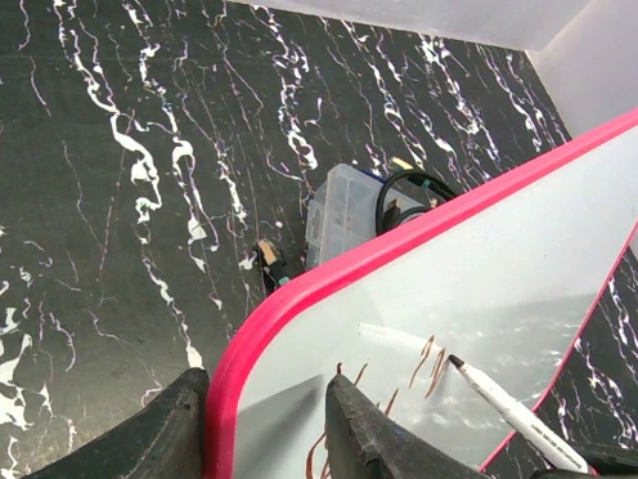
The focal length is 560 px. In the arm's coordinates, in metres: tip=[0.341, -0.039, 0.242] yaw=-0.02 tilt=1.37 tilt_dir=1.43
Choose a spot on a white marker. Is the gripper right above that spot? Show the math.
White marker: pixel (513, 411)
Going straight down, the gripper lands at: (265, 380)
Offset right in the picture ≈ 0.131 m
Offset up in the picture ≈ 0.016 m, after correcting for the viewing angle (in raw pixels, the point is below the landing spot)
Picture right, in the arm's axes = (cos(yaw), sin(yaw)) = (cos(-0.02), sin(-0.02)) = (1.000, -0.020)
Picture up, in the arm's axes = (-sin(yaw), cos(yaw)) = (0.020, 1.000)
Move = offset right × picture right + offset up × picture up = 0.131 × (1.000, -0.020) + 0.016 × (0.020, 1.000) = (0.131, 0.013) m
Target = tip + move = (0.341, -0.039) + (0.131, 0.013) = (0.472, -0.026) m
Distance to move = √(0.131² + 0.013²) = 0.132 m
Lined up (within 0.02 m)? 0.132 ≥ 0.02, so no
